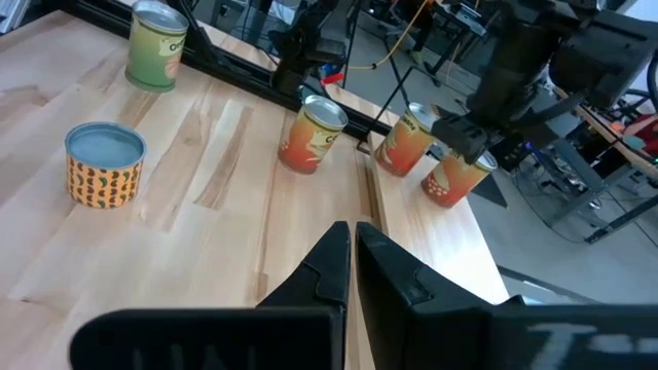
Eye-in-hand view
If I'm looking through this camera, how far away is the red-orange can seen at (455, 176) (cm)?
52 centimetres.
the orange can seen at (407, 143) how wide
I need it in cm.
6 centimetres.
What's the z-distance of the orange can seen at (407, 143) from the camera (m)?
0.50 metres.
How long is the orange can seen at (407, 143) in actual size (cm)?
11 centimetres.
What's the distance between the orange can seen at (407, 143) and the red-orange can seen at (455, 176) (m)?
0.10 metres.
